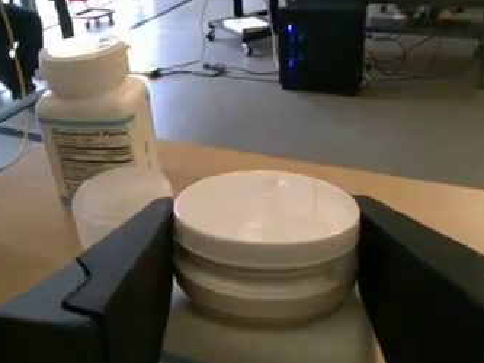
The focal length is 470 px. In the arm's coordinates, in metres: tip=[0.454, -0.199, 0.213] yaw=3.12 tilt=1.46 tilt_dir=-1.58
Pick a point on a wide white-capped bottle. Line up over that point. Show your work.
Wide white-capped bottle: pixel (262, 266)
Going straight down, the gripper lands at: (269, 214)
Error right in the image: about -0.003 m
Error up in the image: about -0.025 m
Image right, in the arm's axes = (cos(yaw), sin(yaw)) = (cos(3.12), sin(3.12)) = (-1.000, 0.022)
Image up, in the arm's axes = (-sin(yaw), cos(yaw)) = (-0.022, -1.000)
Move = error right * image right + error up * image up = -0.003 * (-1.000, 0.022) + (-0.025) * (-0.022, -1.000) = (0.004, 0.025) m
Goal = tip + move = (0.454, -0.199) + (0.004, 0.025) = (0.458, -0.174) m
Length of the move = sqrt(0.004^2 + 0.025^2) = 0.025 m
Lined up before the move (within 0.02 m)? 0.025 >= 0.02, so no
